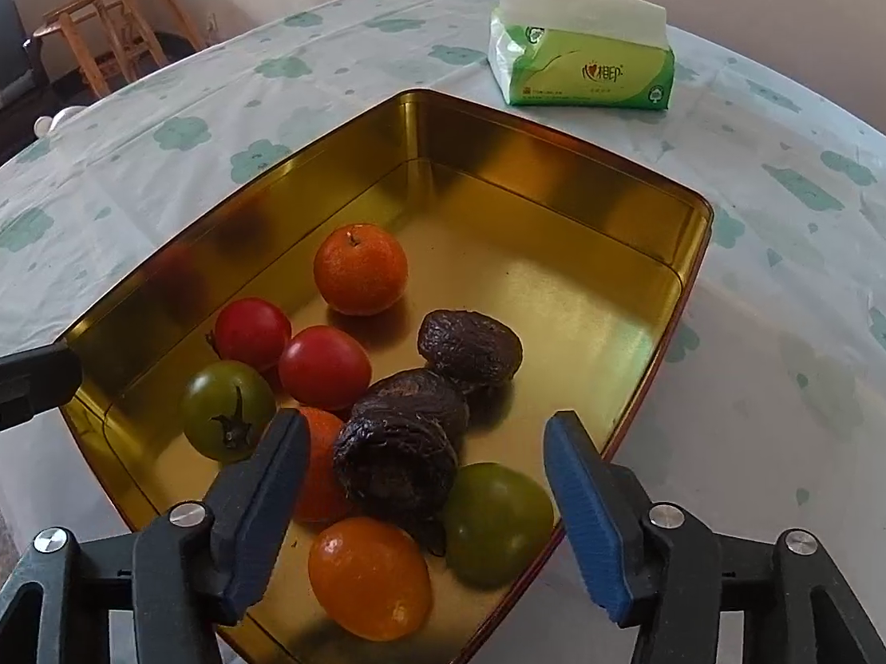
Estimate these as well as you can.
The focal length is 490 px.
Which is smaller in real life, the green tissue pack or the dark wrinkled fruit at (393, 461)?
the dark wrinkled fruit
Using the green tissue pack as the anchor, say whether the dark wrinkled fruit at (393, 461) is right or left of it in the image.
left
Using the dark wrinkled fruit at (393, 461) as the baseline, is the gold tin tray at (522, 223) farther from the camera or closer to it?
farther
If the gripper picked up the green tissue pack, would it bring it closer to the camera or farther from the camera to place it at the dark wrinkled fruit at (393, 461)?
closer
For moving the dark wrinkled fruit at (393, 461) to the gold tin tray at (522, 223), state the direction in the image: up or down.
up
The green tissue pack won't move. To reach it, does the gold tin tray at (522, 223) go up or down in the image?
up
